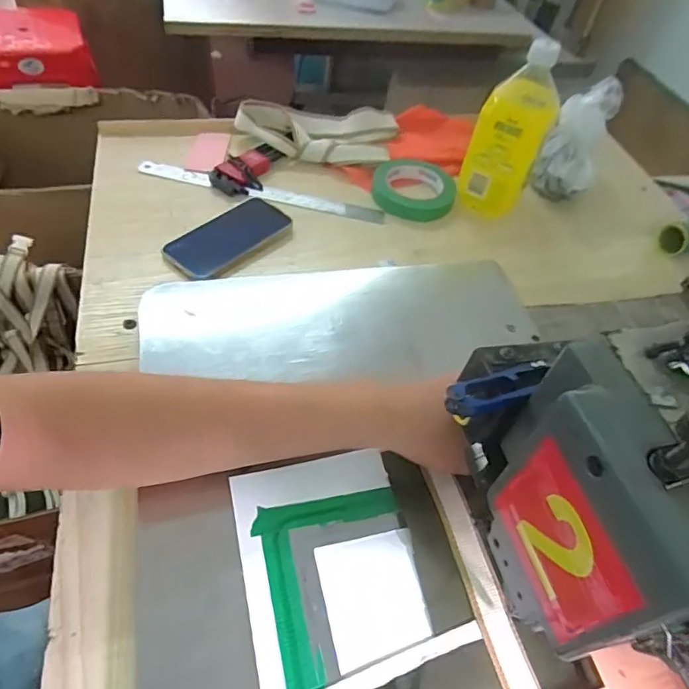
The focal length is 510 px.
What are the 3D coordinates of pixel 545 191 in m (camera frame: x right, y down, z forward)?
(0.277, -0.211, 0.696)

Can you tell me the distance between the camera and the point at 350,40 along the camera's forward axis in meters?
1.082

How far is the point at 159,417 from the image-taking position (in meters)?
0.350

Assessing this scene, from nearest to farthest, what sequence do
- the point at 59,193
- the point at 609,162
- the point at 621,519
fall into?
1. the point at 621,519
2. the point at 609,162
3. the point at 59,193

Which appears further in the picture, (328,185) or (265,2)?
(265,2)

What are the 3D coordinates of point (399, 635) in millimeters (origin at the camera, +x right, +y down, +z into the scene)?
(37, 197, 342)

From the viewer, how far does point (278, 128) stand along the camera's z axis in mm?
745

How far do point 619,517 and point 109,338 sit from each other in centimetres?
45.0

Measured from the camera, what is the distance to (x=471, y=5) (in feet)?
3.865

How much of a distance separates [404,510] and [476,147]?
44.5cm

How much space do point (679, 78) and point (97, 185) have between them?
1.537 meters

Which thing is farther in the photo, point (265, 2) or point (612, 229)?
point (265, 2)

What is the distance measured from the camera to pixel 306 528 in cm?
37.9

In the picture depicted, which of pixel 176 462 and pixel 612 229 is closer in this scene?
pixel 176 462

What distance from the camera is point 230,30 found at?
0.924 meters

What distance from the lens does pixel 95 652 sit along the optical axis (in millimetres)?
329

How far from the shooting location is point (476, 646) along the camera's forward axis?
13.34 inches

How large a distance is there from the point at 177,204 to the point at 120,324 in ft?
0.680

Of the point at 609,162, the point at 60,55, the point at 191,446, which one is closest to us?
the point at 191,446

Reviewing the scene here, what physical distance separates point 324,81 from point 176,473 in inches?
82.68

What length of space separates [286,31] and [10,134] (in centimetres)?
75.7

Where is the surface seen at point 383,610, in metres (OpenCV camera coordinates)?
(0.028, 0.186, 0.353)

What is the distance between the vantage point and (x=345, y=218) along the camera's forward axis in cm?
64.5
